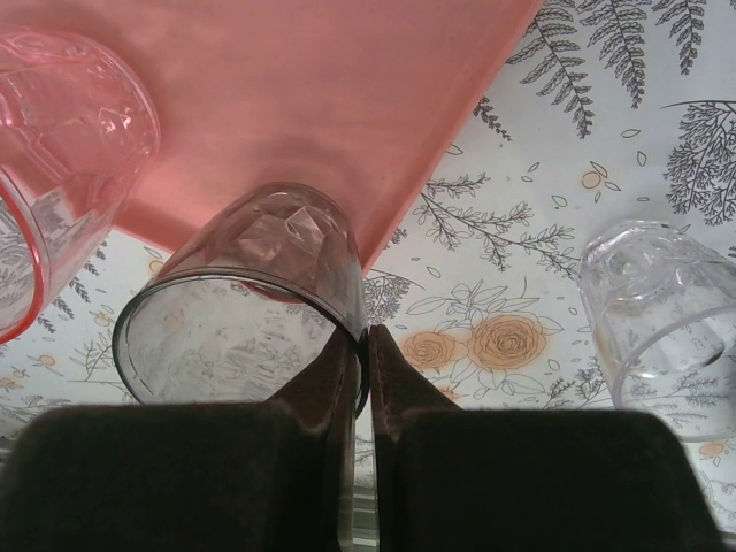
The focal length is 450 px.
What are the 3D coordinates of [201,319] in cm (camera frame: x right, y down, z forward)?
(-5.9, 1.6, 15.7)

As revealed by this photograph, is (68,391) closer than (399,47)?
No

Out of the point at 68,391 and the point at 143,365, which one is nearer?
the point at 143,365

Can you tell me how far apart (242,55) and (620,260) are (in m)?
0.18

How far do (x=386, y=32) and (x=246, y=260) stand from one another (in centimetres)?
9.6

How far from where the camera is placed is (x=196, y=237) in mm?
139

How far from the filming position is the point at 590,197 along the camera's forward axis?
18.8 centimetres

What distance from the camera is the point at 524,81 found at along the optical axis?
16.4 centimetres

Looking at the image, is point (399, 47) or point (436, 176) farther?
point (436, 176)

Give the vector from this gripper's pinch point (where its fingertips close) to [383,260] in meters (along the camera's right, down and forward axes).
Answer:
(0.008, -0.026, 0.064)

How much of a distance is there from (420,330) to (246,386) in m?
0.11

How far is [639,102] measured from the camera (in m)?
0.17

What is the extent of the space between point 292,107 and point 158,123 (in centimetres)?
5.5

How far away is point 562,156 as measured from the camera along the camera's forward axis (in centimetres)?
17.9

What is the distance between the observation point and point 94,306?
241mm

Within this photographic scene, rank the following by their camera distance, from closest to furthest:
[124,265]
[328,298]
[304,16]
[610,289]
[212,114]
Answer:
[328,298] < [304,16] < [212,114] < [610,289] < [124,265]

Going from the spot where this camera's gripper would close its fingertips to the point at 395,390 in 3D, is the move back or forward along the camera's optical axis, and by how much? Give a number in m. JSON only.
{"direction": "back", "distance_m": 0.061}

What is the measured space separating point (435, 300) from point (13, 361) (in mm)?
256

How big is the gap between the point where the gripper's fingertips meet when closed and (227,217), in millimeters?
59

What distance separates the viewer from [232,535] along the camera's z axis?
2.9 cm

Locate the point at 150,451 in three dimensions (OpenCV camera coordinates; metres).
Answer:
(-0.016, 0.013, 0.033)

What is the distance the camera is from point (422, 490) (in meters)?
0.03

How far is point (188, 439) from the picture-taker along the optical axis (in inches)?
1.32

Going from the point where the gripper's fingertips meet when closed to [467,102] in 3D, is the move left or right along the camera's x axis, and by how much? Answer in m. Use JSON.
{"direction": "right", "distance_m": 0.036}

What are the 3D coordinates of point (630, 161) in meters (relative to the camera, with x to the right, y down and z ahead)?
(0.103, -0.045, 0.178)

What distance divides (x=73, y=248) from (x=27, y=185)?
2.2 centimetres

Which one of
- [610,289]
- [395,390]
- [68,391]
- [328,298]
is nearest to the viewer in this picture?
[395,390]
